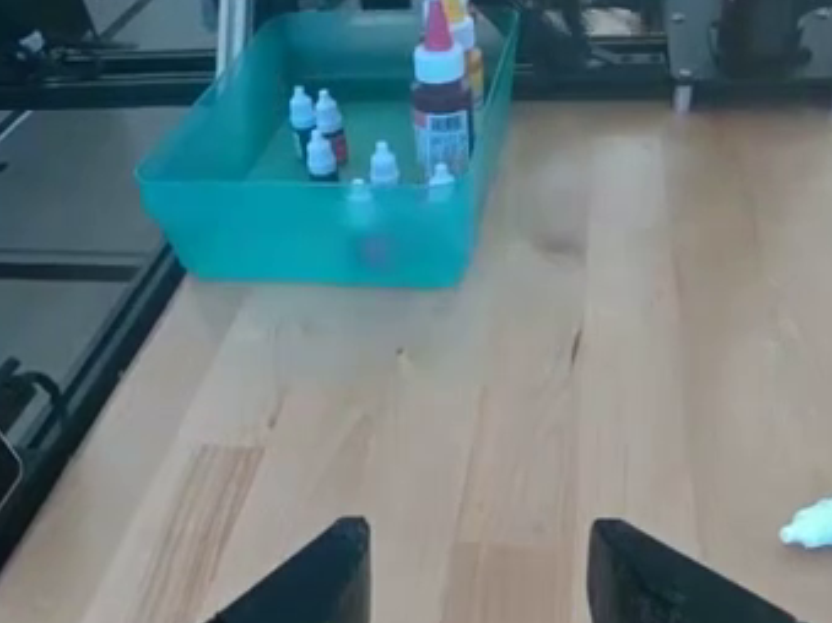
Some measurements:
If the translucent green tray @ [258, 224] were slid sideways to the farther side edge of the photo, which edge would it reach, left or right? right
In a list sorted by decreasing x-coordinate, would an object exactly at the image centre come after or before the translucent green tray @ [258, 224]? before
